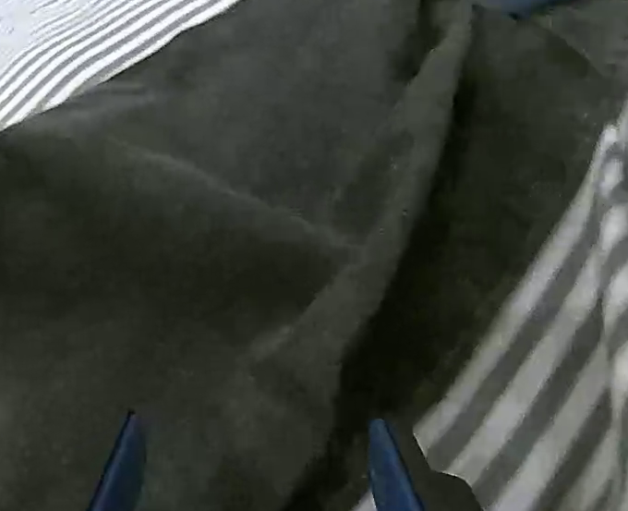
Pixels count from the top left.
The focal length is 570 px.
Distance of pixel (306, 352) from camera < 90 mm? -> no
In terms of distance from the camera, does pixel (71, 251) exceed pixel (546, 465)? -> yes
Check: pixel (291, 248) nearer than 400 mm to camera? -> yes
